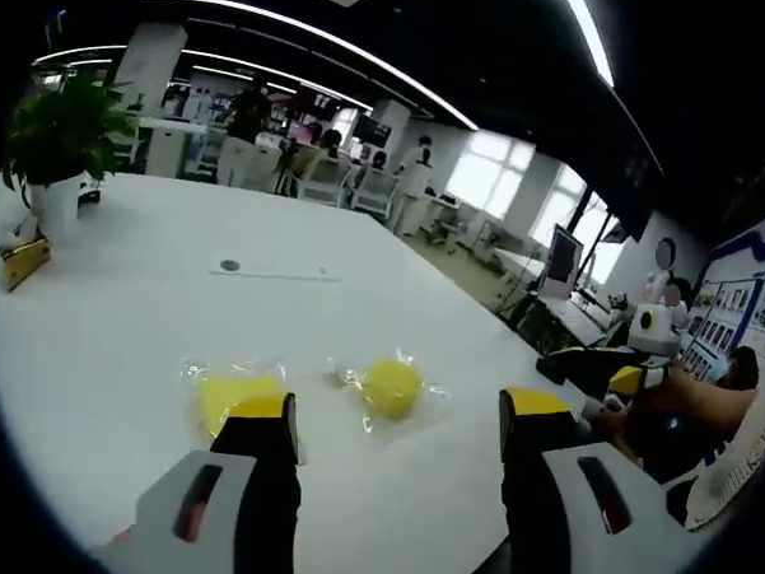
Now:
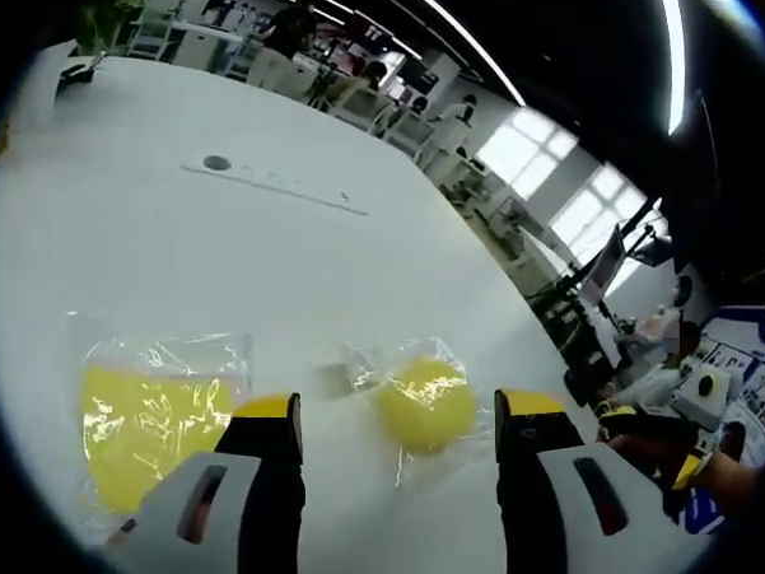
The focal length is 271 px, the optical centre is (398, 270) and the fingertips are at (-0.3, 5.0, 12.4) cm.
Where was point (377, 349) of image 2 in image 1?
[358, 361]
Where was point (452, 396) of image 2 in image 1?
[406, 379]
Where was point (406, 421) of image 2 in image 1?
[379, 399]
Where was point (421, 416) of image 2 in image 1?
[389, 395]
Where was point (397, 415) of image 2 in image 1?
[373, 396]
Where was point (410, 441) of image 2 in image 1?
[383, 409]
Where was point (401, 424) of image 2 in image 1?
[375, 397]
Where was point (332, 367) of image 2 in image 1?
[330, 374]
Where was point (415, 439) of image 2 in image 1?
[387, 411]
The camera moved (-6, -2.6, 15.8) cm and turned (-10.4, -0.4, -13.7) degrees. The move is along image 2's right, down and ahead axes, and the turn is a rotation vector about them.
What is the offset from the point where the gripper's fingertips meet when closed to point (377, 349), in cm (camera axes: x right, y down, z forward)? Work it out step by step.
Match in image 1: (358, 361)
Lens distortion: too large to triangulate
Depth ≈ 24.5 cm
Right of the camera ≈ -2.0 cm
Down from the camera ≈ 7.4 cm
Offset = (right, down, depth) - fingertips = (-2.0, 7.4, 24.5) - (-0.3, 5.0, 12.4) = (-1.7, 2.4, 12.1) cm
Between the fingers? no
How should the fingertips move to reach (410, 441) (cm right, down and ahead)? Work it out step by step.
Match in image 1: (383, 409)
Lens distortion: too large to triangulate
Depth ≈ 17.5 cm
Right of the camera ≈ 0.9 cm
Down from the camera ≈ 12.9 cm
Offset = (right, down, depth) - fingertips = (0.9, 12.9, 17.5) - (-0.3, 5.0, 12.4) = (1.2, 7.9, 5.1) cm
Between the fingers? no
